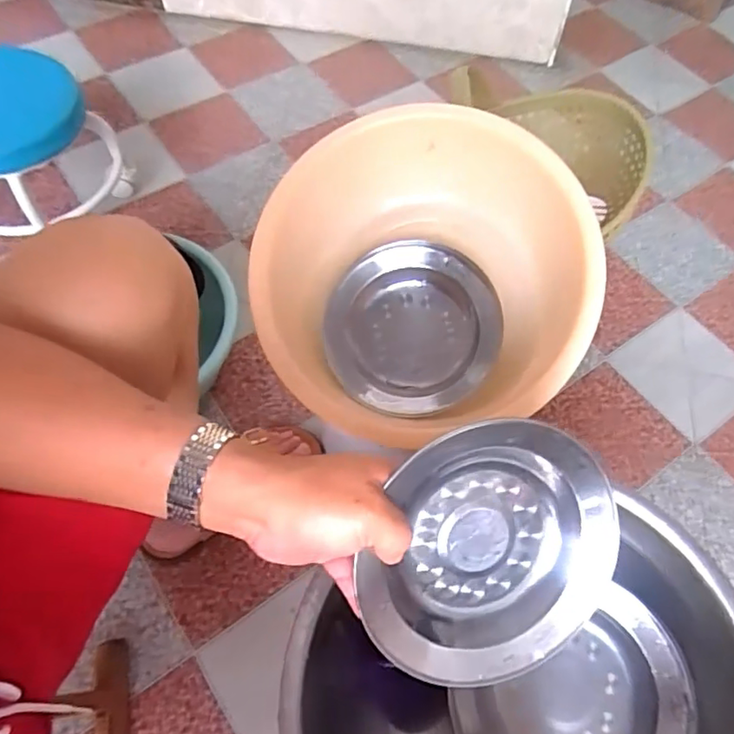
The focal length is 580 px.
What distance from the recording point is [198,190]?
3.681ft

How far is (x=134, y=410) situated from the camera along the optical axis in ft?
1.130

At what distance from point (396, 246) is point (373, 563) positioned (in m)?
0.368

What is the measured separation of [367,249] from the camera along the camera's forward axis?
67.5 cm

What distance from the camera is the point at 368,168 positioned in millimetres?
631

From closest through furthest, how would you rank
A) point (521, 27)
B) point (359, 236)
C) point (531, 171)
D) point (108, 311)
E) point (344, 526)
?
1. point (344, 526)
2. point (108, 311)
3. point (531, 171)
4. point (359, 236)
5. point (521, 27)

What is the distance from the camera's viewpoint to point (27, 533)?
0.412m

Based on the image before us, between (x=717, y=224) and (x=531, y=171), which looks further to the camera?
(x=717, y=224)

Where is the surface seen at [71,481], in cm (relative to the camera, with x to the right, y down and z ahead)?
(-17.4, 6.8, 34.9)

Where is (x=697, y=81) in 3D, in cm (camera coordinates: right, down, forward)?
(72.3, -62.5, 125.4)

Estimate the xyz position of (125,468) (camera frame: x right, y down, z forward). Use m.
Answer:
(-0.140, 0.059, 0.341)

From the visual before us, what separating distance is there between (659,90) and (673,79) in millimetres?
39

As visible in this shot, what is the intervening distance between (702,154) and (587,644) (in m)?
1.083

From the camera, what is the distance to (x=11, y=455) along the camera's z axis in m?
0.340

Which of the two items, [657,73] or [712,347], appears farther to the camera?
[657,73]

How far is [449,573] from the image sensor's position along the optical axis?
40.9 cm

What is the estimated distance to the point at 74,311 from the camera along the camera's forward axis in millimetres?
395

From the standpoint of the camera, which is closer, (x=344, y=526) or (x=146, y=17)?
(x=344, y=526)

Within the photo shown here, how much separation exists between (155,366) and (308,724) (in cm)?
33.1

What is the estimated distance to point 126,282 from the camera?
420mm

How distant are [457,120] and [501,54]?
83.3cm

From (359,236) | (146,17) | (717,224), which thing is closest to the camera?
(359,236)

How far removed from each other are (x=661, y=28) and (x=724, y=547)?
1.215m
